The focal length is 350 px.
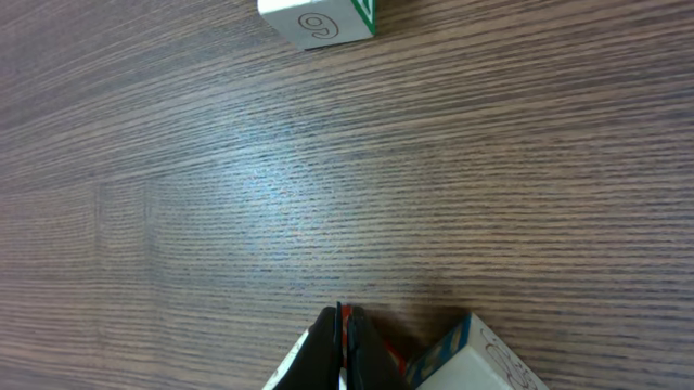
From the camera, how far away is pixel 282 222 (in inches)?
5.49

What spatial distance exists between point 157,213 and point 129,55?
3.26 inches

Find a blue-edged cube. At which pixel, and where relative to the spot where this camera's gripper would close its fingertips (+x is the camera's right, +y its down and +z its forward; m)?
(476,363), offset (0.032, 0.006, -0.011)

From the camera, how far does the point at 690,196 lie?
3.68 inches

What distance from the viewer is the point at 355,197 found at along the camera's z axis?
128 millimetres

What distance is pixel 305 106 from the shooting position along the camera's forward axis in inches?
5.41

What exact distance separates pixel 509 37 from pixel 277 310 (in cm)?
12.7

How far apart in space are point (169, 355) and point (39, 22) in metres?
0.208

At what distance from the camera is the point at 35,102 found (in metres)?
0.205

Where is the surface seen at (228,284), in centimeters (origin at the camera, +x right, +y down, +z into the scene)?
(-4.9, 3.8, 14.8)

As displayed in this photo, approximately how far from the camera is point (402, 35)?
124 mm

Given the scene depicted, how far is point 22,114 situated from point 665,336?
0.314 m

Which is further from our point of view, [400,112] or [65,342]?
[65,342]

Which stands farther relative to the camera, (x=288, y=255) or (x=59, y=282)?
(x=59, y=282)

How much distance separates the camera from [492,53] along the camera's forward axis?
0.113 meters

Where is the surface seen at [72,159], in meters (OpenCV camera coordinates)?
(-0.148, -0.019, 0.190)

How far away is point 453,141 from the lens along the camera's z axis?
11.6 centimetres

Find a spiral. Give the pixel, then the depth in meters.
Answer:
[320,16], 0.112 meters

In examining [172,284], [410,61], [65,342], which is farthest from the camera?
[65,342]
